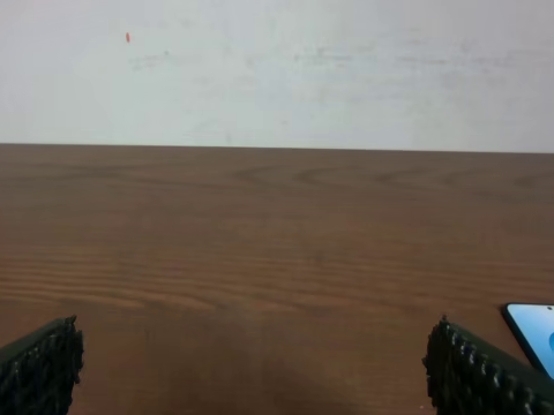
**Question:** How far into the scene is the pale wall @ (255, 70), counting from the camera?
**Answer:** 55.8 centimeters

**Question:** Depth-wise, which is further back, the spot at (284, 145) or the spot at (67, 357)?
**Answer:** the spot at (284, 145)

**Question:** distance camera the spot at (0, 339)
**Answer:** 28.2 centimeters

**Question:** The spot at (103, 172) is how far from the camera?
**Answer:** 52.8 centimeters

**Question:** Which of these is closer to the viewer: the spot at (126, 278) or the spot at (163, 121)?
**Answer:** the spot at (126, 278)

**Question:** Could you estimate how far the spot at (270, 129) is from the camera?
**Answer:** 60.5 centimeters

